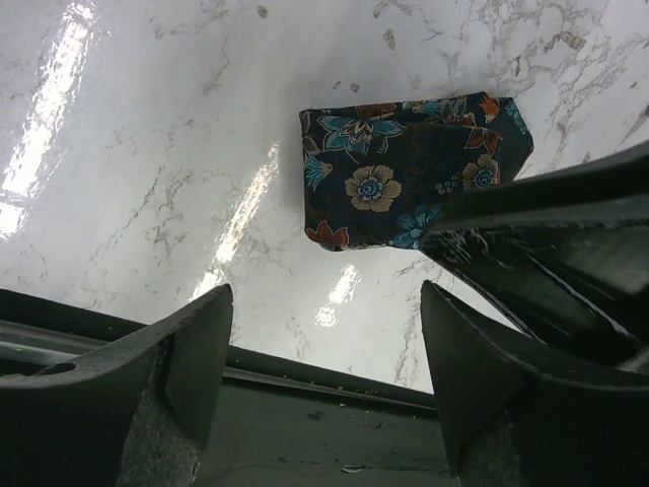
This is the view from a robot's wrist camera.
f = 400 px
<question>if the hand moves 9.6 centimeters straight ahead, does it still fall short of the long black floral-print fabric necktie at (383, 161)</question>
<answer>Nope</answer>
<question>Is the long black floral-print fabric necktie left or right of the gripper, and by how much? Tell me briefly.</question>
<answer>Just about 2.8 centimeters right.</answer>
